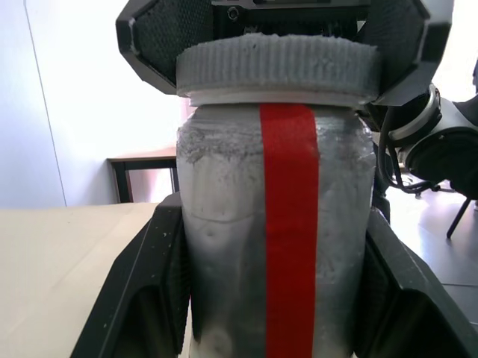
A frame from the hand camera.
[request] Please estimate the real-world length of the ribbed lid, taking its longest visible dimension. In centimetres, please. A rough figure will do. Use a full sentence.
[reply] Measured along its longest side, the ribbed lid is about 5 centimeters.
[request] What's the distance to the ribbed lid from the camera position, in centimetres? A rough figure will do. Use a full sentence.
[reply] The distance from the camera to the ribbed lid comes out to 6 centimeters.
